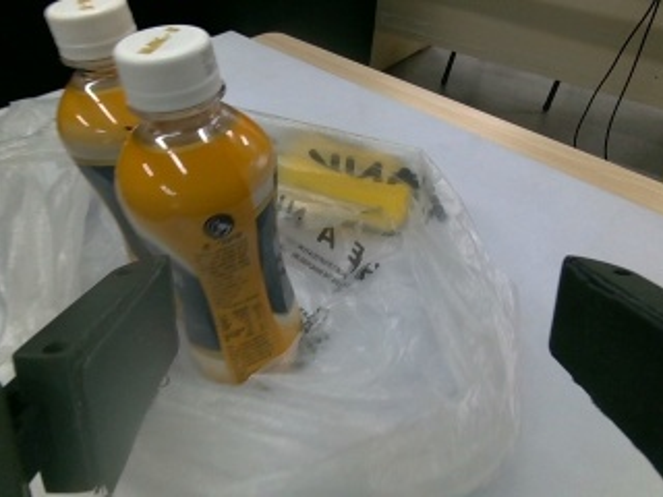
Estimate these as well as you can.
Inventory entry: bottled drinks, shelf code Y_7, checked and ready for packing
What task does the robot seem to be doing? Bagging or unbagging drinks
Between the spot @ (x=340, y=191) and the bottle @ (x=195, y=226), how far is it in cm? 15.4 cm
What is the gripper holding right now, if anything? The gripper's jaws are open and it doesn't appear to be holding anything.
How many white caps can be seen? There are two white caps.
Is point (x=647, y=268) farther from the camera than point (x=400, y=427)? Yes
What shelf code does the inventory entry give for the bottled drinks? Y_7
Which one's nearer, the bottle @ (x=195, y=226) or the spot @ (x=340, y=191)? The bottle
